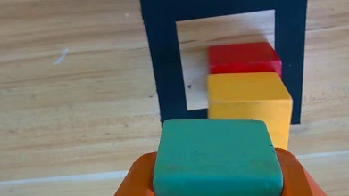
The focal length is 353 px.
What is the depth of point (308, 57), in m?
0.233
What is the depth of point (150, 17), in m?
0.221
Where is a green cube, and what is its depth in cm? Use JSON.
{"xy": [216, 181], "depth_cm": 11.0}
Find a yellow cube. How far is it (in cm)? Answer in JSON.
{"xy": [250, 106], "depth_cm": 16.6}
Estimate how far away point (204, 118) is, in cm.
25.7
